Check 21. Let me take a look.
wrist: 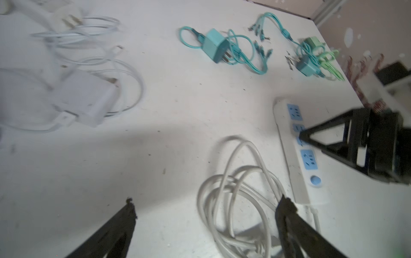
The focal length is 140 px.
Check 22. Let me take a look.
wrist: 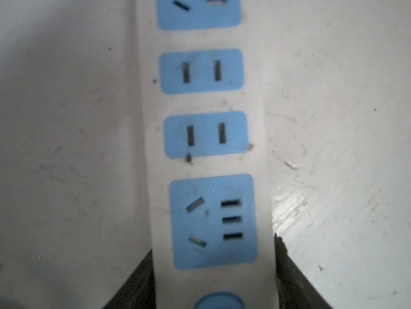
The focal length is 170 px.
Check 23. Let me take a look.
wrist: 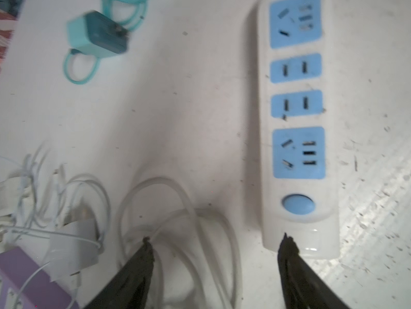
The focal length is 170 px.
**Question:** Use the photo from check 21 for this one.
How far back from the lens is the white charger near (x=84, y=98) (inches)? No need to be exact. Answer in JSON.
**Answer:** {"answer_in": 6}

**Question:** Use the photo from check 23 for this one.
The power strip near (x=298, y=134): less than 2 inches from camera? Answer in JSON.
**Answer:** {"answer": false}

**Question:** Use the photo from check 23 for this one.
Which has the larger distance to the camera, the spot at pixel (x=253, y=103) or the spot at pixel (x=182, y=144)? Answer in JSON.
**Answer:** {"answer": "spot at pixel (x=182, y=144)"}

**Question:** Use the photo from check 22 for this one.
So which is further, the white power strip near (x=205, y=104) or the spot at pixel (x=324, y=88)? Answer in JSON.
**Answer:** {"answer": "spot at pixel (x=324, y=88)"}

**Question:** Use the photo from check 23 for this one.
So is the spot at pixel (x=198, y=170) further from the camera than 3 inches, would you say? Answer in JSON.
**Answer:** {"answer": true}

